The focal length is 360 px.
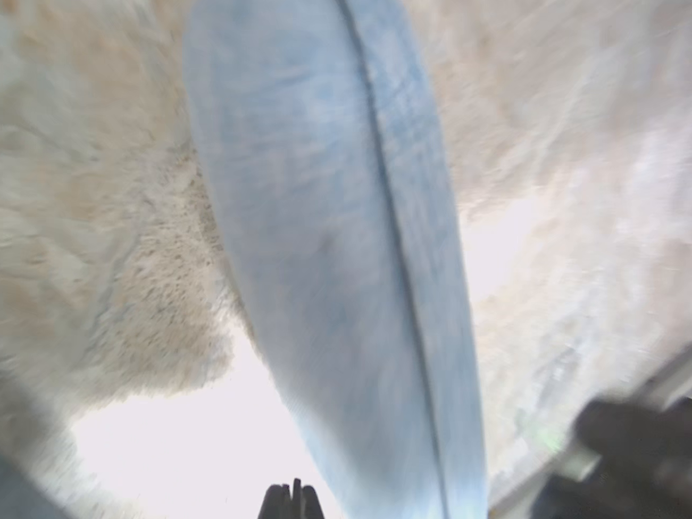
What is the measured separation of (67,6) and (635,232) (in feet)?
0.824

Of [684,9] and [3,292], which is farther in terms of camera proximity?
[684,9]

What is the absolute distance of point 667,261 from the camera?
237 millimetres

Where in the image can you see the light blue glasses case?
(323, 238)

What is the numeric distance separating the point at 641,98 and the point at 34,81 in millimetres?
224

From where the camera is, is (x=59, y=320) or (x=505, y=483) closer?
(x=59, y=320)

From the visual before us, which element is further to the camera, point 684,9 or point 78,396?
point 684,9

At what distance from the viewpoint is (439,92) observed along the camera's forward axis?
0.417ft

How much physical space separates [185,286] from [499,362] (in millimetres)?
151

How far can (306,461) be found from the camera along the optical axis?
13.4 centimetres

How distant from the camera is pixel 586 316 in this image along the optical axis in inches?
8.23

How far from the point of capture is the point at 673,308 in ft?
0.848

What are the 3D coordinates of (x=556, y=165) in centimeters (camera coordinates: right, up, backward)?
(8.5, 3.5, -16.5)

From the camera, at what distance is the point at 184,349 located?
3.95 inches

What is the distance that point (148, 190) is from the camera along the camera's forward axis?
88 millimetres

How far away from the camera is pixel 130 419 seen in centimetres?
9.6

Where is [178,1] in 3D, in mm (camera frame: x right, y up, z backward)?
(-39, 56, -84)

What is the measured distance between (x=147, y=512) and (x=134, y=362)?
5.3 cm
